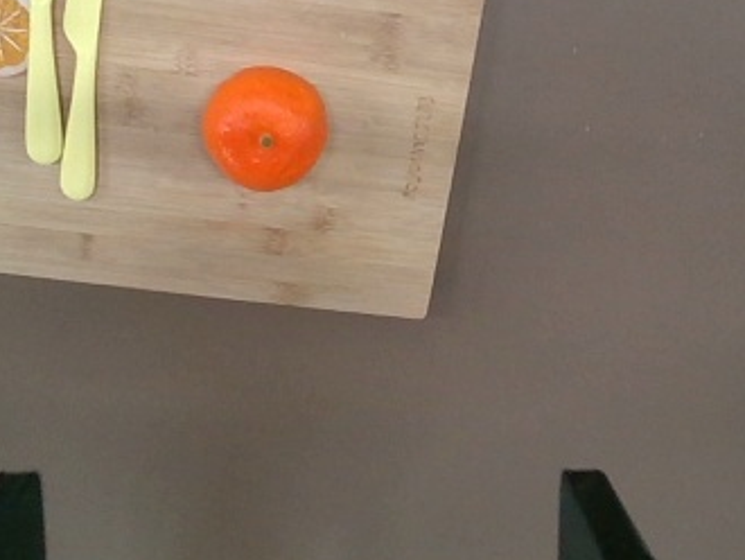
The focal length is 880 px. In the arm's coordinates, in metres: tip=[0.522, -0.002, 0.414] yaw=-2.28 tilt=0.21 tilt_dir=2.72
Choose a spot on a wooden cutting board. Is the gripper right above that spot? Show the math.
Wooden cutting board: pixel (208, 3)
Spot straight below the gripper: (301, 83)
Gap right in the image ≈ -0.055 m
Gap up in the image ≈ 0.045 m
Image right, in the arm's axes = (cos(yaw), sin(yaw)) = (cos(-2.28), sin(-2.28)) = (-0.651, -0.759)
Image up, in the arm's axes = (-sin(yaw), cos(yaw)) = (0.759, -0.651)
Move = gap right × image right + gap up × image up = -0.055 × (-0.651, -0.759) + 0.045 × (0.759, -0.651) = (0.070, 0.012) m
New position = tip + move = (0.522, -0.002) + (0.070, 0.012) = (0.592, 0.010) m
Distance to move = √(0.070² + 0.012²) = 0.071 m
Lined up (within 0.02 m)? 0.071 ≥ 0.02, so no
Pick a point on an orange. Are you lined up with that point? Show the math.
Orange: pixel (265, 120)
Spot straight below the gripper: (301, 83)
Gap right in the image ≈ -0.021 m
Gap up in the image ≈ -0.015 m
Image right, in the arm's axes = (cos(yaw), sin(yaw)) = (cos(-2.28), sin(-2.28)) = (-0.651, -0.759)
Image up, in the arm's axes = (-sin(yaw), cos(yaw)) = (0.759, -0.651)
Move = gap right × image right + gap up × image up = -0.021 × (-0.651, -0.759) + (-0.015) × (0.759, -0.651) = (0.002, 0.026) m
New position = tip + move = (0.522, -0.002) + (0.002, 0.026) = (0.524, 0.024) m
Distance to move = √(0.002² + 0.026²) = 0.026 m
Lined up (within 0.02 m)? 0.026 ≥ 0.02, so no
